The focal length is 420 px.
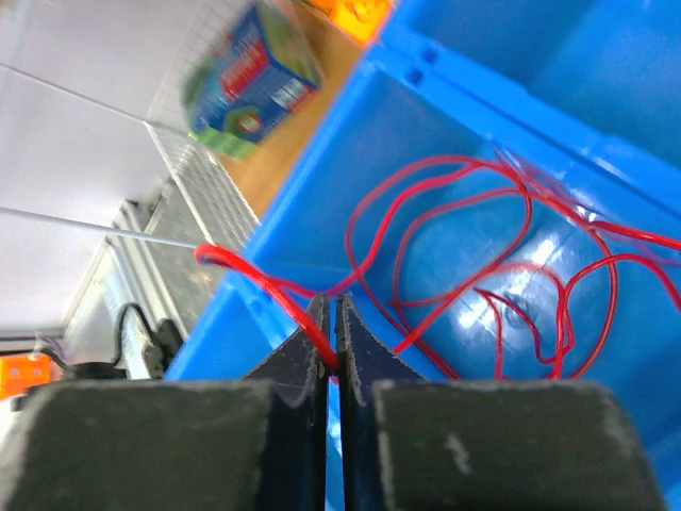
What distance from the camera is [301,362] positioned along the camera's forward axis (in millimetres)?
88

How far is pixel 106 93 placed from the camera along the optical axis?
487mm

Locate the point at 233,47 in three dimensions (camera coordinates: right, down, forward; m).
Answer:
(-0.089, -0.177, 0.350)

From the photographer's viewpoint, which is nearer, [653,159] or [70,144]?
[653,159]

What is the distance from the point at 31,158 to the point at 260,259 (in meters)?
0.414

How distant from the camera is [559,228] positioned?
0.815 ft

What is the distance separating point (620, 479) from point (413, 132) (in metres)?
0.242

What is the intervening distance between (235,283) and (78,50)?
0.370 m

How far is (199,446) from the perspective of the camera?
0.103 ft

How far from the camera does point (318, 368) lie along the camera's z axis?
0.086 m

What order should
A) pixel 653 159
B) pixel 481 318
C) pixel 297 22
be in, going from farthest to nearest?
pixel 297 22, pixel 481 318, pixel 653 159

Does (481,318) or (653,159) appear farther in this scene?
(481,318)

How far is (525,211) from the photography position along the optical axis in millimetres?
262

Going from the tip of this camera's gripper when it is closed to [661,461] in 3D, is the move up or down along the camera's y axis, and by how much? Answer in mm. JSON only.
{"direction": "down", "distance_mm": 79}

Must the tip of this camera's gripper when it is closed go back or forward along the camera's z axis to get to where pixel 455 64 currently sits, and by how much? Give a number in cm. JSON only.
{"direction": "forward", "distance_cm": 3.3}

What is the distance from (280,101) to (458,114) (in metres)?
0.225

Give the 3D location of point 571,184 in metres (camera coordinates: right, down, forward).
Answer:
(0.084, -0.026, 0.149)

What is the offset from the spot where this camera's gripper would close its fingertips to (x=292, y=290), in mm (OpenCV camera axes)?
(-27, 3, 115)

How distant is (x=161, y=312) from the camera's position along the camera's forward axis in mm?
517

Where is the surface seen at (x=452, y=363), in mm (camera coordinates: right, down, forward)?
(77, 72, 280)

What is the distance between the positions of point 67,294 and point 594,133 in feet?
2.437

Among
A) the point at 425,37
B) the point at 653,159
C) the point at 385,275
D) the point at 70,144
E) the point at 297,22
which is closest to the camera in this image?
the point at 653,159

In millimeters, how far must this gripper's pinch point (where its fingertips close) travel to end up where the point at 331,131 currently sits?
115

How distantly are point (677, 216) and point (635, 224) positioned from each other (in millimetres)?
11

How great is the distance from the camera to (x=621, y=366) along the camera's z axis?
0.222m

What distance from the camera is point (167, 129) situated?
0.431 metres

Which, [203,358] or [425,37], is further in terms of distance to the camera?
[203,358]
